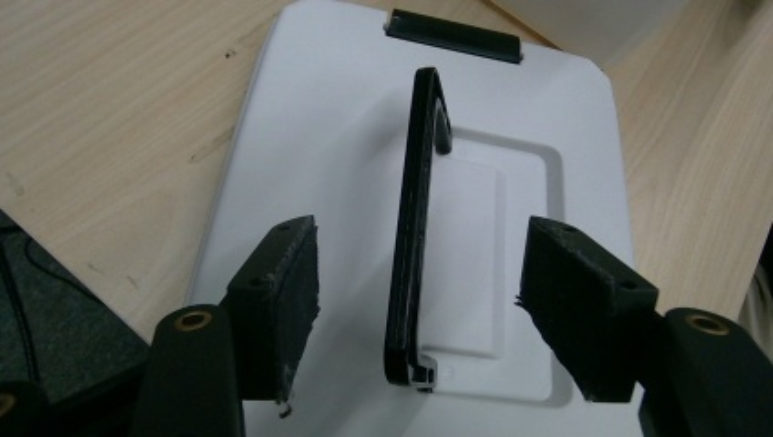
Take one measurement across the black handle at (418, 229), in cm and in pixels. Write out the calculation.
Real size ≈ 10.2 cm
Edge pixels: (408, 385), (430, 67)
Size in pixels = √((430 - 408)² + (385 - 67)²) = 319 px
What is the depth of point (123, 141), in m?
0.179
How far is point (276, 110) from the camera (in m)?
0.172
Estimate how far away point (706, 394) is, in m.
0.053
